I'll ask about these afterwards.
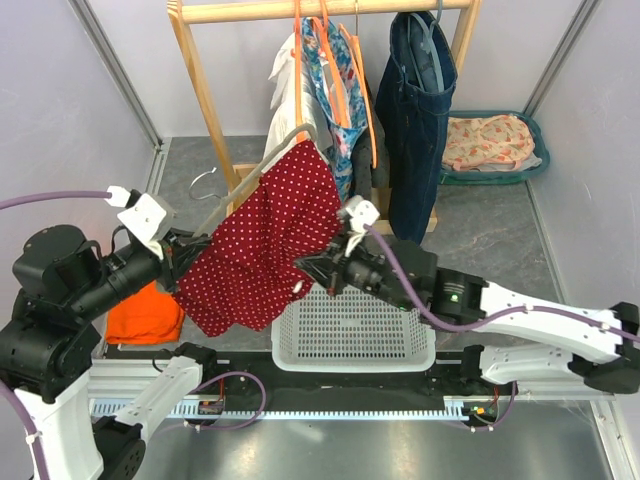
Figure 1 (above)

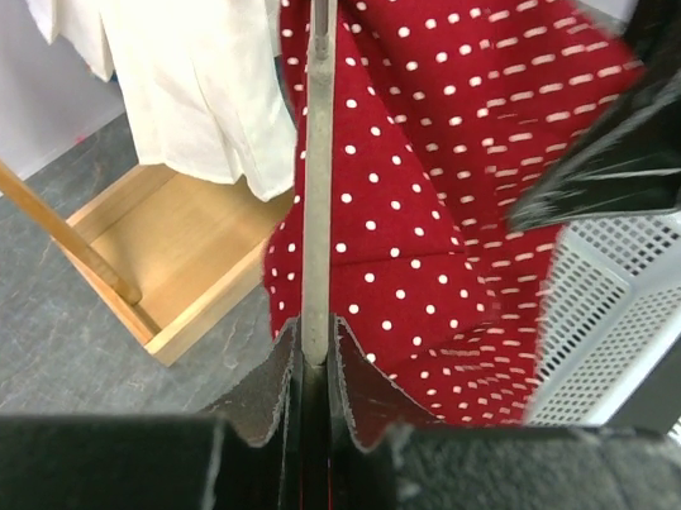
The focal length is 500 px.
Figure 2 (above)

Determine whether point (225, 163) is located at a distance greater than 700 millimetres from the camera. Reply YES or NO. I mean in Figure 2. NO
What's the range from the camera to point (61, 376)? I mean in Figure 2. 594 millimetres
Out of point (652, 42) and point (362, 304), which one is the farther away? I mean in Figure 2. point (652, 42)
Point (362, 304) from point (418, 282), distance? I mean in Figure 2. 23 millimetres
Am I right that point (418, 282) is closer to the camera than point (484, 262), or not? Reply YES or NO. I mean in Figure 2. YES
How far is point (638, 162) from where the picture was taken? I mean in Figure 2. 236 millimetres
